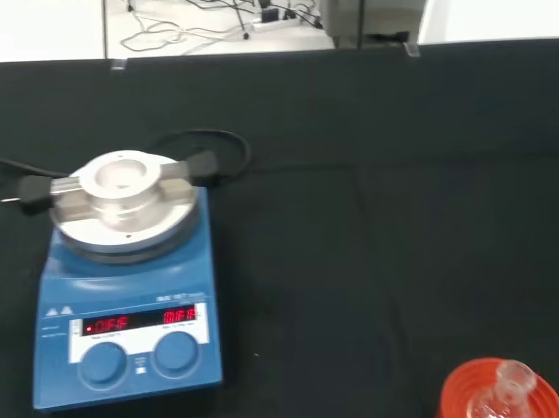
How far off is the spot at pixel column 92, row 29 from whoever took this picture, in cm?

It's roughly 282.5 centimetres from the lens.

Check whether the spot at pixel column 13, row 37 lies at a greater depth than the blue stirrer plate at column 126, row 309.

yes

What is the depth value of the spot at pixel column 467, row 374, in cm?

Depth: 50.0 centimetres.

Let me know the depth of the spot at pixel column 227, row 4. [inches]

Close to 120.3 inches.

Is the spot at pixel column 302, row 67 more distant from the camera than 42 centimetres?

yes

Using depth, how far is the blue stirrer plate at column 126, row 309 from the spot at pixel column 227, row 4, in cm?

The distance is about 273.5 centimetres.

